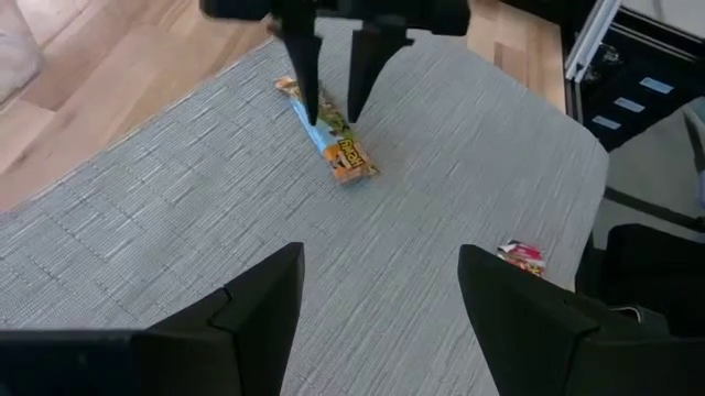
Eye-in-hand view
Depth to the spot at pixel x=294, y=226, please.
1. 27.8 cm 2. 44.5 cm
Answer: 1.
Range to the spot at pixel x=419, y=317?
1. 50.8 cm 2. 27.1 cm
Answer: 2.
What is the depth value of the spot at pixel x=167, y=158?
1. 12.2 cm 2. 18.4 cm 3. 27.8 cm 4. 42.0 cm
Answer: 3.
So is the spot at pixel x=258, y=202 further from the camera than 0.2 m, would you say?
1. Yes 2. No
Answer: 1.
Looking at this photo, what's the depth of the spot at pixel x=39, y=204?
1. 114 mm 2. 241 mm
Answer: 2.
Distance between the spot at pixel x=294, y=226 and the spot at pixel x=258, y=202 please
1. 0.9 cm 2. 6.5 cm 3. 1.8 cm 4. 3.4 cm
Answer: 4.
